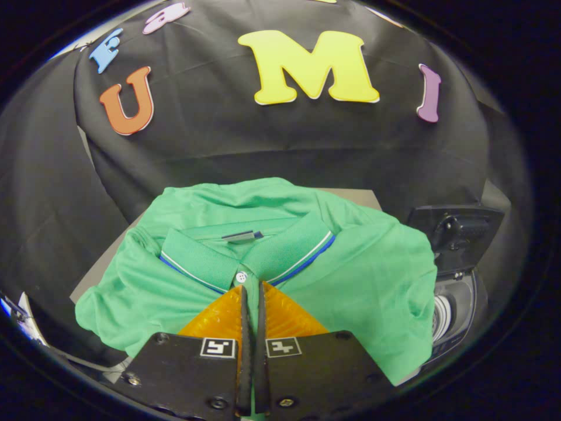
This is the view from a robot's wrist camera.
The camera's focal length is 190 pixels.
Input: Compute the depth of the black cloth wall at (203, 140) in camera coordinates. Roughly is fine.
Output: 0.58 metres
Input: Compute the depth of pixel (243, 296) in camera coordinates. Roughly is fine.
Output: 0.12 metres
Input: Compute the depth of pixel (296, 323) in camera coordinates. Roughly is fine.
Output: 0.09 metres
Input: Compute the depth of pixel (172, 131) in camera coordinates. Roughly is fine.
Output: 0.54 metres
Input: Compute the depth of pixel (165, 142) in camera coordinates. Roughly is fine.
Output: 0.57 metres
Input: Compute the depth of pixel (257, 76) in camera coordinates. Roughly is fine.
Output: 0.41 metres
